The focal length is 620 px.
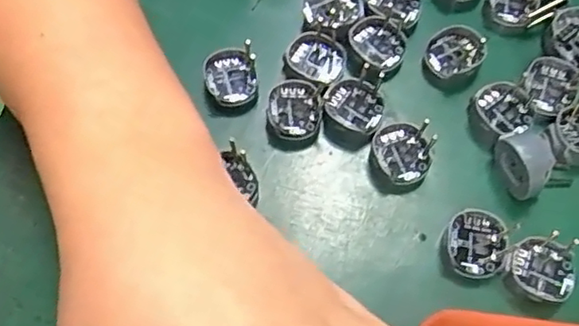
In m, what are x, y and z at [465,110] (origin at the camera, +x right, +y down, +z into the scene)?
(0.083, -0.025, 0.292)

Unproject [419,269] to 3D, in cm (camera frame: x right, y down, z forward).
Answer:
(5.6, 4.5, 26.4)

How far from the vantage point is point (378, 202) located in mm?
274

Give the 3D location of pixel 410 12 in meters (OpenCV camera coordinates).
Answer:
(0.060, -0.074, 0.303)

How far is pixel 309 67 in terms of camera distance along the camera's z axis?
0.29 m

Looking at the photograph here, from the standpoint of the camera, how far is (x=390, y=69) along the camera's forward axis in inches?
11.59

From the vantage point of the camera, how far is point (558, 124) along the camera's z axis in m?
0.28

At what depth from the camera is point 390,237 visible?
267 millimetres

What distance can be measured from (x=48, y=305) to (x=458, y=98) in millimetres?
205

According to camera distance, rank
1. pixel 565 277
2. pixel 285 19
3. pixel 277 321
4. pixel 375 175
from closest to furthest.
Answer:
pixel 277 321 < pixel 565 277 < pixel 375 175 < pixel 285 19

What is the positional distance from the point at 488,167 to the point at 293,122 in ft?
0.30

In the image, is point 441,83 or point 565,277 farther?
point 441,83

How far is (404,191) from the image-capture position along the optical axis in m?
0.27

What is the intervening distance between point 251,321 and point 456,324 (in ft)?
0.34

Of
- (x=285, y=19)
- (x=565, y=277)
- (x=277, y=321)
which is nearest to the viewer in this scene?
(x=277, y=321)

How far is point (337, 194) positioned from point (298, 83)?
0.180 feet

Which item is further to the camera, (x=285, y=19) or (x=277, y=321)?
(x=285, y=19)

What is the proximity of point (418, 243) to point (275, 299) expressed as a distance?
0.11 meters

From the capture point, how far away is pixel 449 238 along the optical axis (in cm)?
25.5

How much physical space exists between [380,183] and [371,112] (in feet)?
0.11

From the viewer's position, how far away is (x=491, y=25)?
0.31 meters

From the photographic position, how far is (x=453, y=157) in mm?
281
